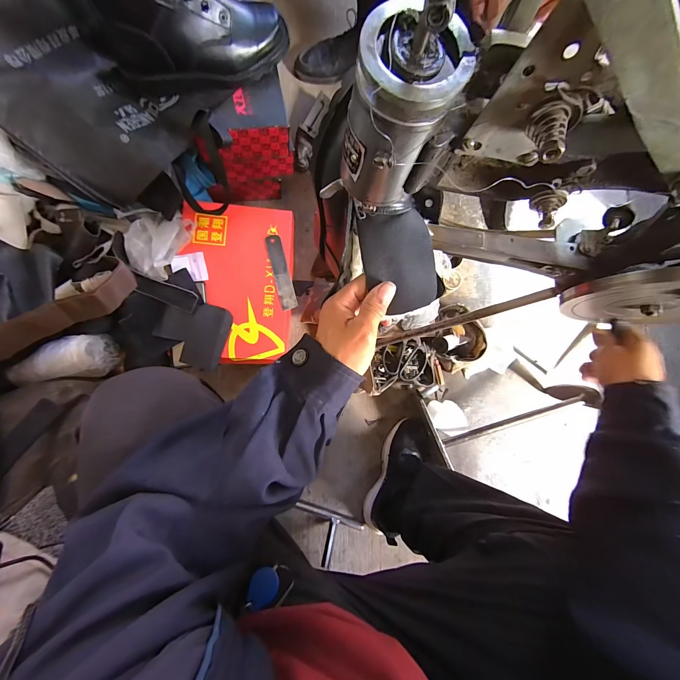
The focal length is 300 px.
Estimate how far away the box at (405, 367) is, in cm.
73.8
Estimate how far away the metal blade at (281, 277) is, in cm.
62.7
